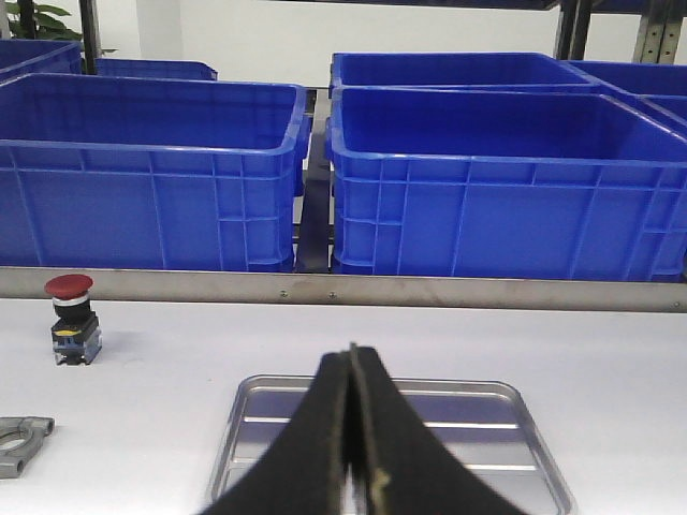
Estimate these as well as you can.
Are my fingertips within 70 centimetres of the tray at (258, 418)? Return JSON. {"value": true}
